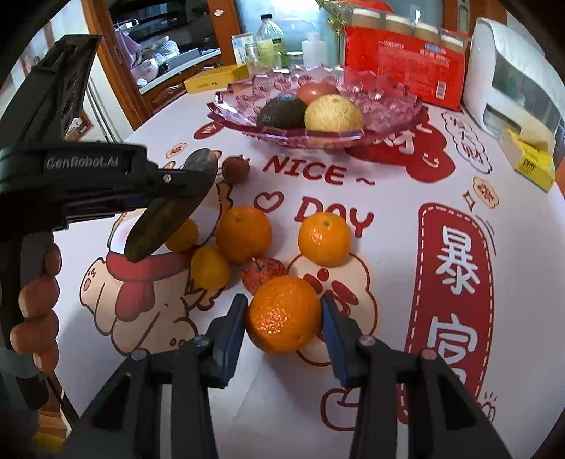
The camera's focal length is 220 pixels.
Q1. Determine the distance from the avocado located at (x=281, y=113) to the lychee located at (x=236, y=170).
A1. 8.7 cm

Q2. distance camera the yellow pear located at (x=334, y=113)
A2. 18.5 cm

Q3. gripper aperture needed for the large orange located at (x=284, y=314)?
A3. 4.0 cm

